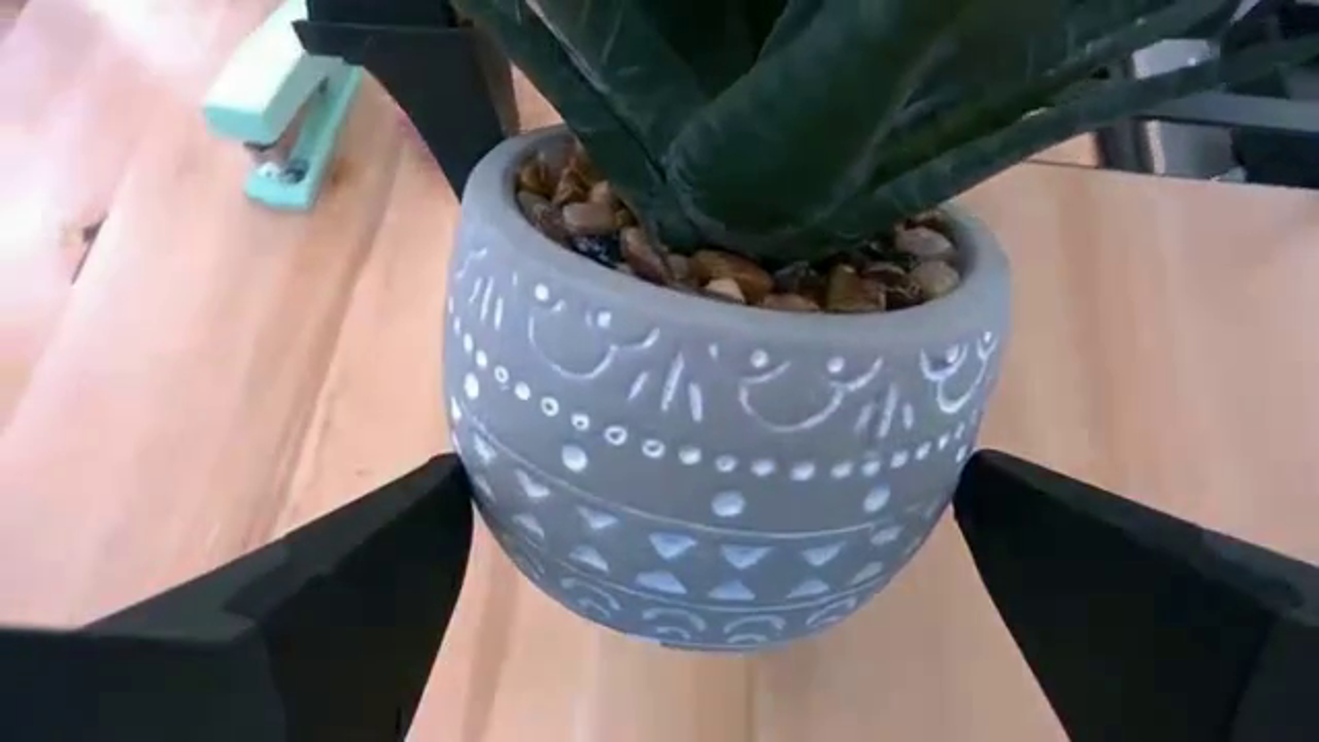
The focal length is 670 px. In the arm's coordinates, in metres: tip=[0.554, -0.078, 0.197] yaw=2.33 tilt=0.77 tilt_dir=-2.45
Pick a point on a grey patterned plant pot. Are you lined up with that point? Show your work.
Grey patterned plant pot: at (712, 446)
Going straight down, the gripper lands at: (722, 483)
Gap right in the image ≈ -0.006 m
Gap up in the image ≈ -0.002 m
Image right, in the arm's axes = (cos(yaw), sin(yaw)) = (cos(2.33), sin(2.33)) = (-0.688, 0.725)
Image up, in the arm's axes = (-sin(yaw), cos(yaw)) = (-0.725, -0.688)
Move = gap right * image right + gap up * image up = -0.006 * (-0.688, 0.725) + (-0.002) * (-0.725, -0.688) = (0.006, -0.003) m
Goal = tip + move = (0.554, -0.078) + (0.006, -0.003) = (0.560, -0.081) m
Length of the move = sqrt(0.006^2 + (-0.003)^2) = 0.007 m
Lined up (within 0.02 m)? 0.007 < 0.02, so yes
